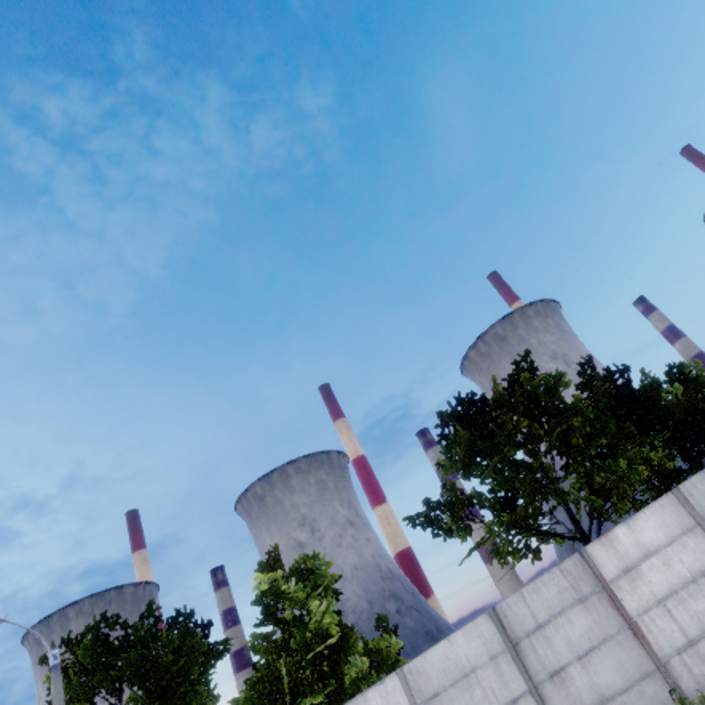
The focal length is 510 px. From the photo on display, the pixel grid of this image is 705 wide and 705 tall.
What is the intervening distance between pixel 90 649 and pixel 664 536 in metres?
19.8

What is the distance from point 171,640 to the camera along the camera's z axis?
22.4 meters

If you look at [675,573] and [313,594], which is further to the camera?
[313,594]

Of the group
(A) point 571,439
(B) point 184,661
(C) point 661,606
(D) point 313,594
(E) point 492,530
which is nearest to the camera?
(C) point 661,606

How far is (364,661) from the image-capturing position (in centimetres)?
1732

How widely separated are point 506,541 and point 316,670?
708 centimetres

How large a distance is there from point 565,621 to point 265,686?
29.4 feet

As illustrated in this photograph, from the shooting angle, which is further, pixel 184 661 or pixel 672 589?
pixel 184 661

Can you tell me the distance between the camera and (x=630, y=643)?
1263 cm

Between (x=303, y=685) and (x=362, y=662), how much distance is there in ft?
6.30

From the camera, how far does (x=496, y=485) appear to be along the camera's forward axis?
1669 centimetres

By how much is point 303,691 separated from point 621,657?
9002mm

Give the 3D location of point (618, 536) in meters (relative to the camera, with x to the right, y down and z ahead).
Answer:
(7.09, 4.80, 13.44)

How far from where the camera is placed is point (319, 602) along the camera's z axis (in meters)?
17.8

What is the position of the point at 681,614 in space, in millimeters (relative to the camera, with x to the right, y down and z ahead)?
(8017, 6267, 12346)

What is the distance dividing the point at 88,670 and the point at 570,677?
17491mm

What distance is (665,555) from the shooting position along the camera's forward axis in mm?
12861

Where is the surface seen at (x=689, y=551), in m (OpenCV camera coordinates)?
(8.55, 4.95, 12.68)

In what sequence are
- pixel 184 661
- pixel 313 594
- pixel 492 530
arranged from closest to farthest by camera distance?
1. pixel 492 530
2. pixel 313 594
3. pixel 184 661

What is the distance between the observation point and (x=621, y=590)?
42.7 feet

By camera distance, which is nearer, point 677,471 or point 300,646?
point 300,646

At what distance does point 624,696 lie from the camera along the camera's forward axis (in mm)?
12350

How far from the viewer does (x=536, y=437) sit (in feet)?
51.3
